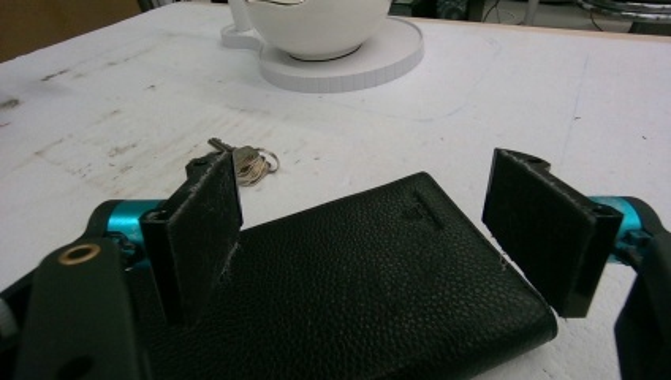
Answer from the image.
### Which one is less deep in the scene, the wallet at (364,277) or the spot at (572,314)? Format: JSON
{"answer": "spot at (572,314)"}

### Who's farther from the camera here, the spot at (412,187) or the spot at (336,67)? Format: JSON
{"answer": "spot at (336,67)"}

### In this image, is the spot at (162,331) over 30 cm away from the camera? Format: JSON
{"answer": false}

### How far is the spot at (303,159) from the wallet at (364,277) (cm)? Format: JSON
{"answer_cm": 11.3}

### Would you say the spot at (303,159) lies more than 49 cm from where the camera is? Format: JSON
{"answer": false}

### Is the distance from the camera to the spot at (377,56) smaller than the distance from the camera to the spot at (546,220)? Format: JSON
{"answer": false}

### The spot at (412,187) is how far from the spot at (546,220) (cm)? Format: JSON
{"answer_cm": 9.2}

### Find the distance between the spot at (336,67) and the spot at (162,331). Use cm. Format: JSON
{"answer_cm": 25.0}

